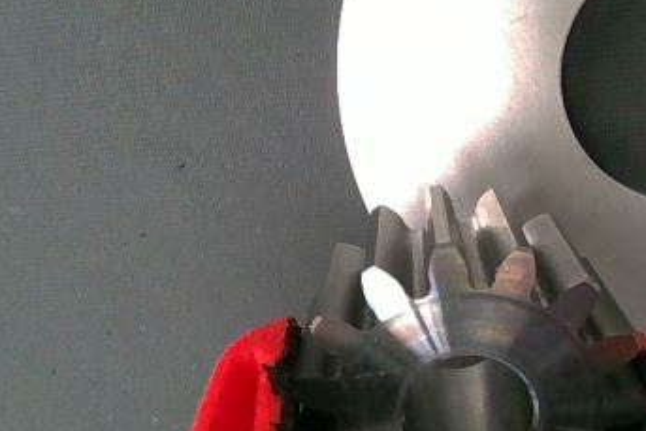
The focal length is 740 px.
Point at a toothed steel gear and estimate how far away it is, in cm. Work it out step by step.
Location: (464, 383)
Opposite edges: (311, 327), (609, 426)
Apparent size = √((609 - 311)² + (426 - 327)²) = 314 px
Physical size ≈ 3.5 cm
Depth = focal length × physical size / apparent size = 740 × 3.5 / 314 = 8.2 cm
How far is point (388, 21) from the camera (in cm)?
13.7
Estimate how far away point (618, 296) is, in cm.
14.5
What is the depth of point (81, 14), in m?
0.15
